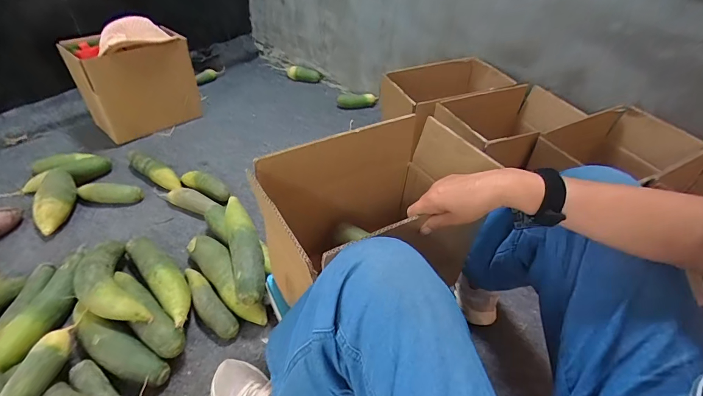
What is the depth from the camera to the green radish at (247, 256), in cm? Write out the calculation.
Edge pixels: (237, 197), (254, 304)
Real span across the view ≈ 23.2 cm
Apparent span = √((254 - 237)² + (304 - 197)²) = 108 px
Focal length ≈ 350 px
Depth = focal length · real span / apparent span = 350 · 23.2 / 108 = 75.2 cm
